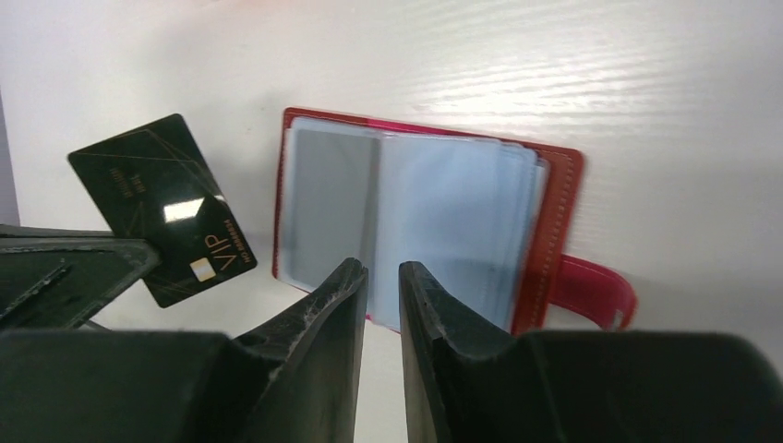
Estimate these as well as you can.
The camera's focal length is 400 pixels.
Prompt: Quick check: fingertips to the black credit card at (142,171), along the approach axis, how far?
(A) 4.0 inches (B) 7.4 inches (C) 2.2 inches
Response: C

Prompt: Quick check: fingertips to the little red card holder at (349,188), along the approach axis, how far?
(A) 2.3 inches (B) 4.9 inches
Response: A

Prompt: does the gripper's pointing line pass within 0.4 inches of the little red card holder
(A) No (B) Yes
Response: A

